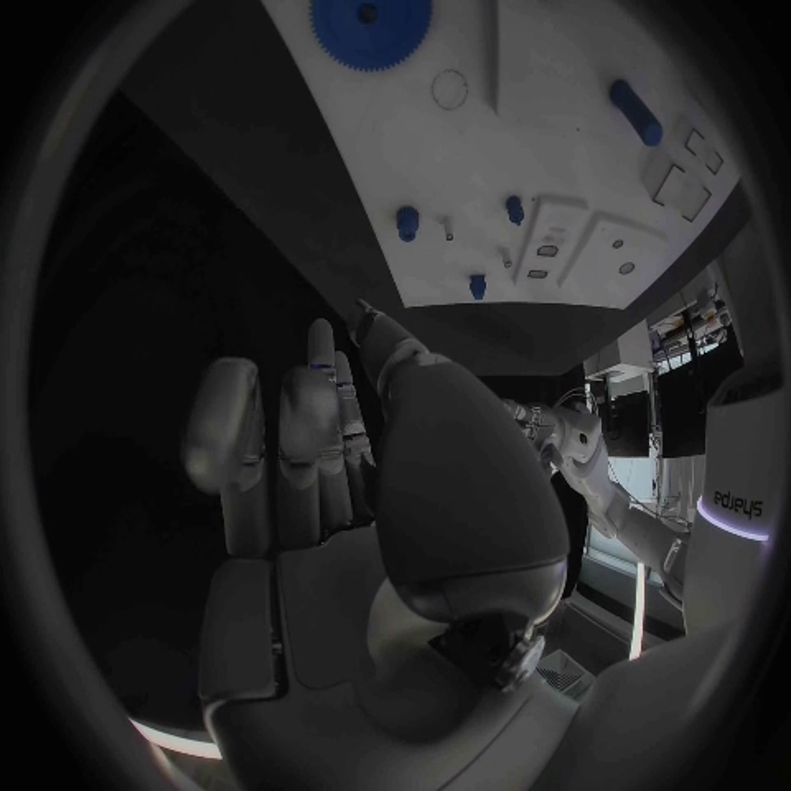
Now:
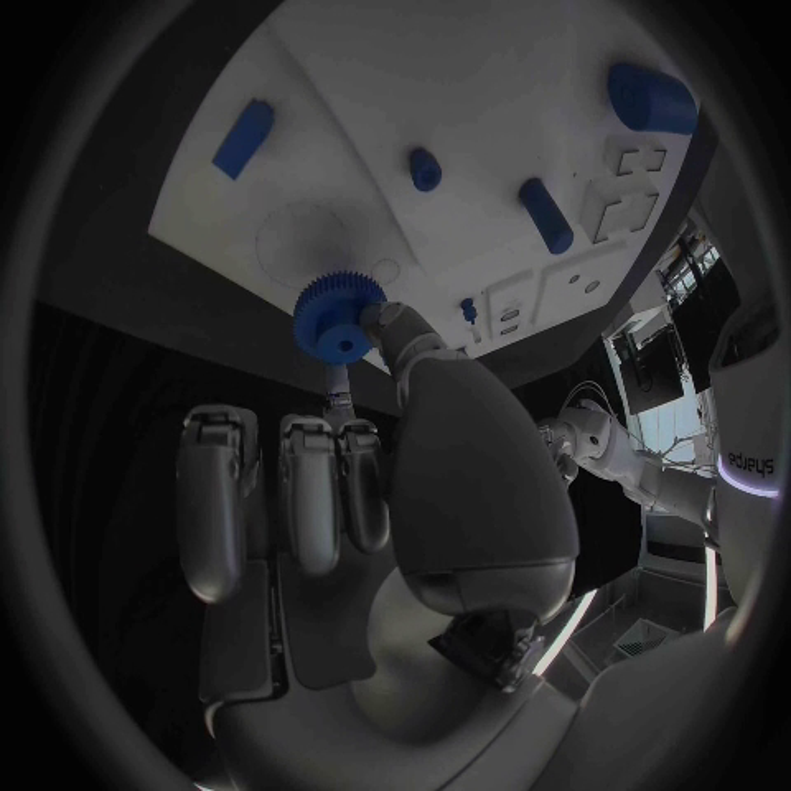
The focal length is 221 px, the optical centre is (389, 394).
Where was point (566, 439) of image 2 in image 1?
[554, 430]
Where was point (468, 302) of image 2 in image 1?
[516, 201]
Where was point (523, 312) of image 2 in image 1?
[559, 256]
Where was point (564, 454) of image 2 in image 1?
[551, 444]
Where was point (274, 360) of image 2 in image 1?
[266, 178]
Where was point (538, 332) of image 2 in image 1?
[557, 302]
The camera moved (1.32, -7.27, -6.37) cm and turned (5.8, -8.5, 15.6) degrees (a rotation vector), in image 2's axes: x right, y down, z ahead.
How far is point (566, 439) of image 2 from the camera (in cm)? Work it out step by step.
Match in image 1: (554, 430)
Lens distortion: too large to triangulate
Depth by eye ≈ 33.3 cm
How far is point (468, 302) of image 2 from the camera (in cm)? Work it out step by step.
Match in image 1: (516, 201)
Lens distortion: too large to triangulate
Depth by eye ≈ 20.6 cm
